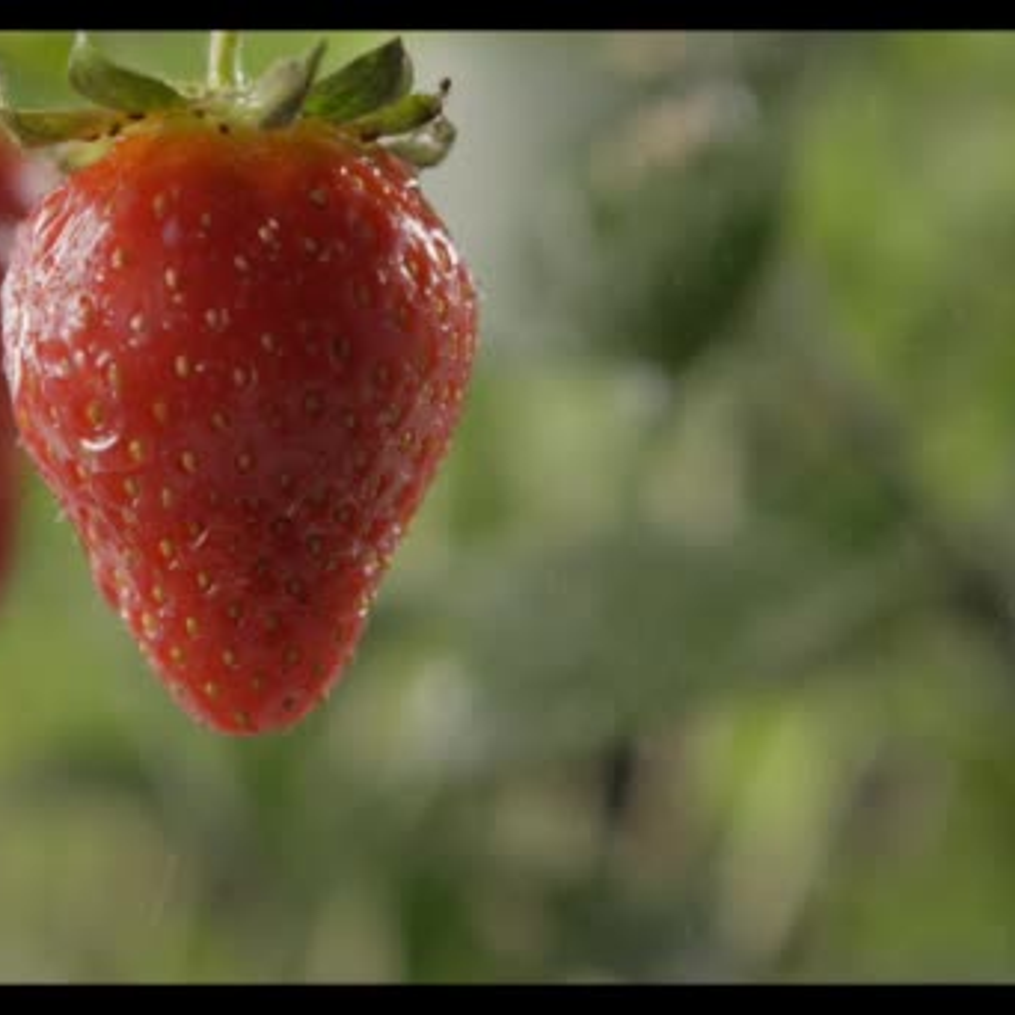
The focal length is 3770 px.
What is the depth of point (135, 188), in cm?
25.7
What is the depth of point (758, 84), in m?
0.37
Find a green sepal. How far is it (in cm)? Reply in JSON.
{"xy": [46, 120], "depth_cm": 25.9}
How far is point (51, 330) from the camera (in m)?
0.26
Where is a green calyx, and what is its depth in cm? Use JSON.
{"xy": [235, 99], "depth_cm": 25.7}
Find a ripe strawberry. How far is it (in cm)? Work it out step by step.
Pixel: (238, 369)
Edges: (238, 731), (244, 96)
Span in the image = √((244 − 238)² + (731 − 96)²) = 635 px
True span ≈ 4.3 cm
Distance = focal length × true span / span in the image = 3770 × 4.3 / 635 = 25.5 cm
